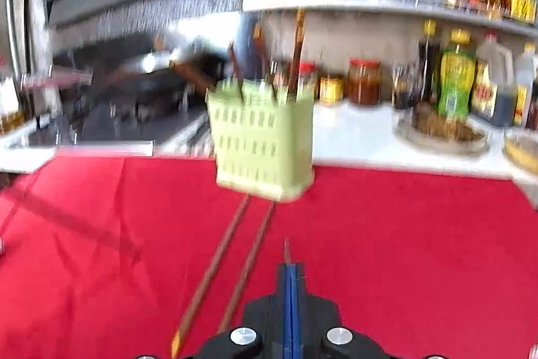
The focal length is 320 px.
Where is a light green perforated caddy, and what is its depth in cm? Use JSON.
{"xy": [263, 142], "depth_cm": 40.3}
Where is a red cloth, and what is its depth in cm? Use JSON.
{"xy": [450, 266], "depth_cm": 30.2}
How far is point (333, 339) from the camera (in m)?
0.07
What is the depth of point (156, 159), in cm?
55.7
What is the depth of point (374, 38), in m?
0.77
